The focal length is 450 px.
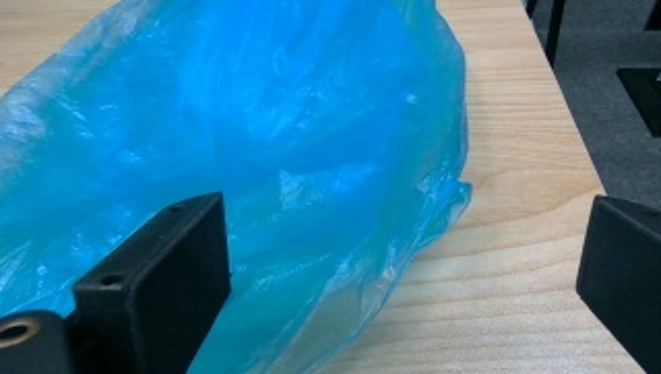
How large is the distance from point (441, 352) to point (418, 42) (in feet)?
0.540

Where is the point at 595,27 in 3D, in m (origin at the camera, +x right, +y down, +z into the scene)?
(0.890, -0.534, 1.457)

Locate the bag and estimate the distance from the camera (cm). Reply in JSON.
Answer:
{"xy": [263, 137], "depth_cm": 19.7}

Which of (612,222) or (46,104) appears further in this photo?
(46,104)

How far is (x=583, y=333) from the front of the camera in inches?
4.87

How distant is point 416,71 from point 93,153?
14.9 cm

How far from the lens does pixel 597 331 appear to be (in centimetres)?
12.3

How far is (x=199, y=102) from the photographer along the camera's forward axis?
217 millimetres

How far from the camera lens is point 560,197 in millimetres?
161

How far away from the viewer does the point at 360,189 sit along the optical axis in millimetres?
166

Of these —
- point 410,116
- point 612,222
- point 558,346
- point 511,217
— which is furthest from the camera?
point 410,116

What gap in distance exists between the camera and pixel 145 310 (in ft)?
0.221

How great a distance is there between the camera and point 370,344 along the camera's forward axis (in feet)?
0.424

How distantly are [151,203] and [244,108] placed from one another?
0.063 m

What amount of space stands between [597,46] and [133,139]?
5.099ft

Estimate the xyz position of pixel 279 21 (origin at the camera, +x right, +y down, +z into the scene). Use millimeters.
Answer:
(-29, -96, 266)

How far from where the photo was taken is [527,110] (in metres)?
0.200

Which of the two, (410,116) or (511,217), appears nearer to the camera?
(511,217)
